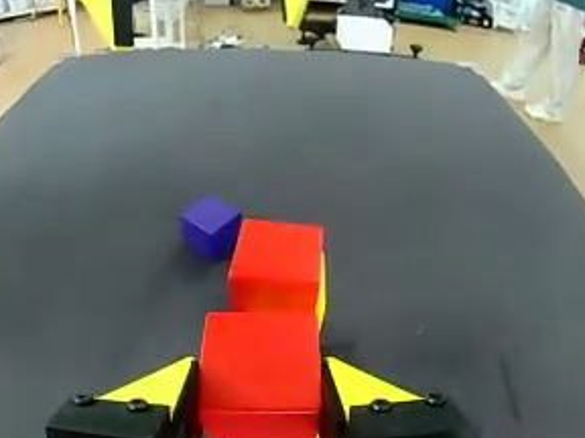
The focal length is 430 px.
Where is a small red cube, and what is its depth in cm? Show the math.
Location: (277, 254)
Endpoints: (232, 264), (319, 271)
Span in pixels = sqrt((319 - 232)^2 + (271 - 264)^2) = 87 px
Real span: about 2.9 cm
Depth = focal length * real span / span in pixels = 430 * 2.9 / 87 = 14.3 cm
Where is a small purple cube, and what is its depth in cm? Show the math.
Location: (210, 224)
Endpoints: (197, 253), (222, 202)
Span in pixels = sqrt((222 - 197)^2 + (253 - 202)^2) = 57 px
Real span: about 4.0 cm
Depth = focal length * real span / span in pixels = 430 * 4.0 / 57 = 30.2 cm
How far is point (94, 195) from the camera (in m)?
0.354
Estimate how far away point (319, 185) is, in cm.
37.5
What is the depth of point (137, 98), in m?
0.495
